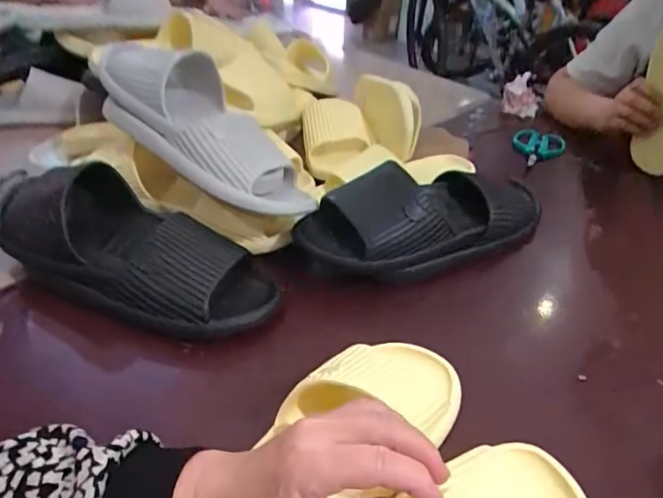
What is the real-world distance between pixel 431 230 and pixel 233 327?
0.227 m

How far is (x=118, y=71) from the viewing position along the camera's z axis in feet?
1.913

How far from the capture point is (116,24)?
864 millimetres

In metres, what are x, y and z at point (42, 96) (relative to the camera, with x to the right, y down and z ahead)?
(-0.469, -0.248, 0.811)

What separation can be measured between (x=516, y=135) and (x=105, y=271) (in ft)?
2.265

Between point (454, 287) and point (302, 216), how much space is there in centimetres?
19.5

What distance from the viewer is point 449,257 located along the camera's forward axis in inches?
22.18

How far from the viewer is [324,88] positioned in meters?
1.040

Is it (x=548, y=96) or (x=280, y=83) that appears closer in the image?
(x=280, y=83)

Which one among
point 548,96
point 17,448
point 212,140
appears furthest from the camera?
point 548,96

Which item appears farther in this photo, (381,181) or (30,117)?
(30,117)

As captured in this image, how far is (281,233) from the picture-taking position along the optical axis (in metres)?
0.580

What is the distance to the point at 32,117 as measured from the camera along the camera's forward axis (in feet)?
2.708

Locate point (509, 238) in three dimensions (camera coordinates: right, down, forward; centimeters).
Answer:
(20.6, -1.3, 58.1)

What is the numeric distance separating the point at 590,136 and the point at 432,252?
0.470 metres

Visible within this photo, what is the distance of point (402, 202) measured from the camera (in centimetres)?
52.4

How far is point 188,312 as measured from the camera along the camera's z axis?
0.469m

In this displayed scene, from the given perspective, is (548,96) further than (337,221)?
Yes

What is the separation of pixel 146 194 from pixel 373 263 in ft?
0.894

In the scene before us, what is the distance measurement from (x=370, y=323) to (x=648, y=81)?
524 millimetres

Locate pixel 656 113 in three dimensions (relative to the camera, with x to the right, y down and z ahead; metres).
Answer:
(0.478, -0.199, 0.735)

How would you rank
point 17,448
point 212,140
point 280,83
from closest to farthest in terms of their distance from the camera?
point 17,448 → point 212,140 → point 280,83

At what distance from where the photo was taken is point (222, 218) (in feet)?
1.893
